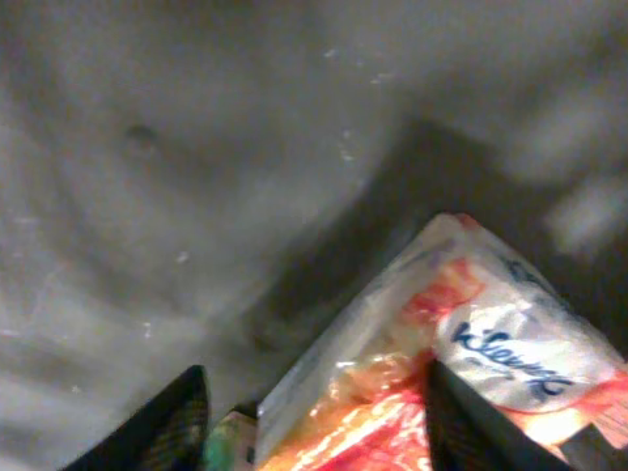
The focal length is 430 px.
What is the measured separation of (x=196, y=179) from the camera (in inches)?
3.51

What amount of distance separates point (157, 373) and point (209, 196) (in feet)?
0.176

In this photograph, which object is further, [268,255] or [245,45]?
[268,255]

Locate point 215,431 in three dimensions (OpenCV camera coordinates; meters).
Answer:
(-0.028, 0.055, 0.119)

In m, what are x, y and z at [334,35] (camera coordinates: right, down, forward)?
(0.004, -0.037, 0.078)

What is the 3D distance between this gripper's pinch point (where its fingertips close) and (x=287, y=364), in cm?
2.0

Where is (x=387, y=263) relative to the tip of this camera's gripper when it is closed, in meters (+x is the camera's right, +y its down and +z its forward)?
(0.017, -0.027, 0.006)

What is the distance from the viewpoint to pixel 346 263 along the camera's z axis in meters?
0.100

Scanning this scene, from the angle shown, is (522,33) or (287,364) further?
(287,364)

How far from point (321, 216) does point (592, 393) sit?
0.218 ft

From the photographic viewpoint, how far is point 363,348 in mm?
85

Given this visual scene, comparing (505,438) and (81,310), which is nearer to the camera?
(505,438)

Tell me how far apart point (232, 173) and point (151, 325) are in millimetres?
45

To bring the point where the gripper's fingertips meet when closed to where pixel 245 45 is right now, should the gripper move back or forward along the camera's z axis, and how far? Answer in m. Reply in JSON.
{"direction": "back", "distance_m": 0.017}

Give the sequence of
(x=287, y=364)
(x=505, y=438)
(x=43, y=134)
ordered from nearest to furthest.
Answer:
(x=505, y=438)
(x=43, y=134)
(x=287, y=364)

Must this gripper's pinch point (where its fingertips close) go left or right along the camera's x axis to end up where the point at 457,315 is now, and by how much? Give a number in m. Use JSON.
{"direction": "right", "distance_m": 0.027}

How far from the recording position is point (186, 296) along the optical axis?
0.335 feet

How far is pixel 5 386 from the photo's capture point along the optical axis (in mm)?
112

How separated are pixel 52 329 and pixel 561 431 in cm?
11.9

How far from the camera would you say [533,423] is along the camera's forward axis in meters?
0.088

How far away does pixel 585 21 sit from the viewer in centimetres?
7.9

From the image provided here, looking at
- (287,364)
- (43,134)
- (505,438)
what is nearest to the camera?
(505,438)

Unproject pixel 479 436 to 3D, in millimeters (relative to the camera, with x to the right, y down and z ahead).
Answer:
(25, 31, 64)

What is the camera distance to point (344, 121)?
0.279 feet

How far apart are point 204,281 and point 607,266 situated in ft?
0.325

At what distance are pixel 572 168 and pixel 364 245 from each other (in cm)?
4.9

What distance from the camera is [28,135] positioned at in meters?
0.083
